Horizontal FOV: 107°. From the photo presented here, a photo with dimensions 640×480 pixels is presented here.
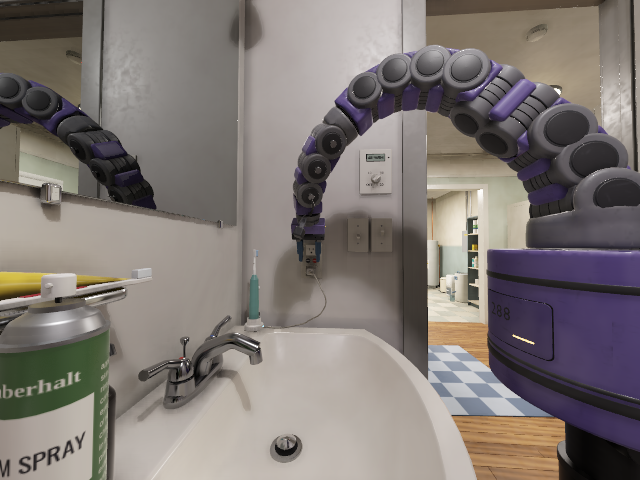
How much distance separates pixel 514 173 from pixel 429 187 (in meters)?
1.31

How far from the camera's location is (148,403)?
400 mm

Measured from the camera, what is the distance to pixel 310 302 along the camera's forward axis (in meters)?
0.83

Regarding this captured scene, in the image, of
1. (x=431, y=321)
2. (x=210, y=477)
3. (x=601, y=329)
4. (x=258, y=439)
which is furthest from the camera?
(x=431, y=321)

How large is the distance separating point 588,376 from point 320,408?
1.553 ft

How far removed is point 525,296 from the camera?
0.41m

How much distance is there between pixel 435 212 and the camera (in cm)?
727.1

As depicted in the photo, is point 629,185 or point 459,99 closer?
point 629,185

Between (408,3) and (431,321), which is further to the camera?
(431,321)

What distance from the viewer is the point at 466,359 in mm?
2521

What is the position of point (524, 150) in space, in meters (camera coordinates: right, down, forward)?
(0.384, -0.168, 0.444)

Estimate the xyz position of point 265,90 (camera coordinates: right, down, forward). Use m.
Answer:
(-0.197, -0.539, 0.855)

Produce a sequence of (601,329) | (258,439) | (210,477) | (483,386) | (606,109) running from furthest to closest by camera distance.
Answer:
(483,386)
(606,109)
(258,439)
(210,477)
(601,329)

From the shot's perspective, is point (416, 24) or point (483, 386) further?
point (483, 386)

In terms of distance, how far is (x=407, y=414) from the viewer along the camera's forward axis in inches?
16.49

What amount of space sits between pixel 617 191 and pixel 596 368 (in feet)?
0.89

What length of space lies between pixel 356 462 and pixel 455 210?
672.3 cm

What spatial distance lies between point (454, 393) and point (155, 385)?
2.28 metres

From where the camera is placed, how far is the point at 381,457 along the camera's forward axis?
0.39m

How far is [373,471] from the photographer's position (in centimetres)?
36.9

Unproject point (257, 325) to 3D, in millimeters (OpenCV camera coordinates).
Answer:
(-194, 265, 734)

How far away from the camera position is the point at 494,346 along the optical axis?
1.574 feet

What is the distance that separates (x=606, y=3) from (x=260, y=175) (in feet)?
4.79
